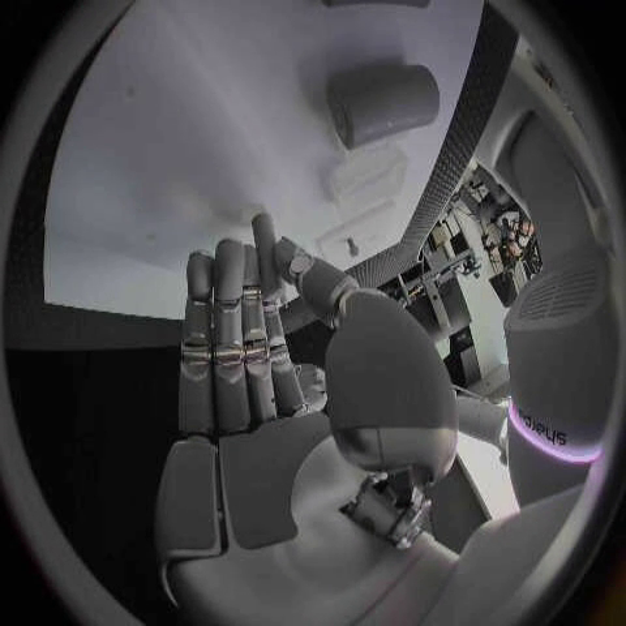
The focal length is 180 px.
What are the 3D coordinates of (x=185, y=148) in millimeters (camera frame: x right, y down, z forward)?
(-67, -72, 66)

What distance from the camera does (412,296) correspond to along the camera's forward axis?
3.858 feet

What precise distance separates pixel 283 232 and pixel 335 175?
2.79 inches

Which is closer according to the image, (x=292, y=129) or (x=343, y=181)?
(x=292, y=129)

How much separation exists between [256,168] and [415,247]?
0.472 metres

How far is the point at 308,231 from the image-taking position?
0.189 metres

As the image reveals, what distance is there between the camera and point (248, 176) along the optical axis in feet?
0.340

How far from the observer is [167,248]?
0.117 meters

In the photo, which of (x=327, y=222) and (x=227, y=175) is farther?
(x=327, y=222)

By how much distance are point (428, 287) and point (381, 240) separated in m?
1.072

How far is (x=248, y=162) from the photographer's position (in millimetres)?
94

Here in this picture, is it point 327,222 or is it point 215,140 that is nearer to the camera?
point 215,140

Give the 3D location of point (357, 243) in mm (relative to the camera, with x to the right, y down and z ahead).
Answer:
(78, -84, 257)

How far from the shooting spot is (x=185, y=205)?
0.096 m

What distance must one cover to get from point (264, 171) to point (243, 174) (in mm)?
15

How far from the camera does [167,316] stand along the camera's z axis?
0.204m

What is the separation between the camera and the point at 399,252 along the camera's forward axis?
40.6cm

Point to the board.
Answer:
(170, 145)
